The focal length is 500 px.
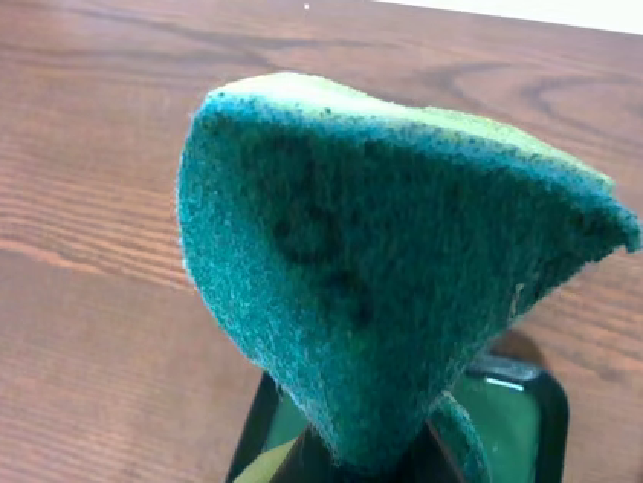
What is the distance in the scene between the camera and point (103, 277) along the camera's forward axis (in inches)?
16.05

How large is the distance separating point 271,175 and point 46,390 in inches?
14.84

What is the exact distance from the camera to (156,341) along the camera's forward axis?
0.378 meters

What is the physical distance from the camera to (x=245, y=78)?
19.31 inches

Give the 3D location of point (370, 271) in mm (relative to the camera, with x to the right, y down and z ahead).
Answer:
(7, 4, 67)

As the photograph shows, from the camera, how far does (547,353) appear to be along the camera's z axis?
0.336m

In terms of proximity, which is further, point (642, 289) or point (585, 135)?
point (585, 135)

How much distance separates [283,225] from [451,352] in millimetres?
31

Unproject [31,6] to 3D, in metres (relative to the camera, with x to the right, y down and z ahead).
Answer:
(-0.316, -0.257, 0.578)

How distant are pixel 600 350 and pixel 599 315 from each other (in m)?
0.026

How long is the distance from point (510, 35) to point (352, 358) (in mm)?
497

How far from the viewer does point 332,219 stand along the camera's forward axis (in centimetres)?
6.6

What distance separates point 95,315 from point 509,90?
0.400 metres

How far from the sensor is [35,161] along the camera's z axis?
0.471 meters

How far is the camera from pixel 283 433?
0.330m

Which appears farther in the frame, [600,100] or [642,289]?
[600,100]

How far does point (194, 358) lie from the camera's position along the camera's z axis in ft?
1.207

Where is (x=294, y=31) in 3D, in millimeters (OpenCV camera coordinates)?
(-27, -214, 514)

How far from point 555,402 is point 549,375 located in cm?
1.8

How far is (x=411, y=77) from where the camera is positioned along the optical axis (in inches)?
18.37

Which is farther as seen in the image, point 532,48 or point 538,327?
point 532,48
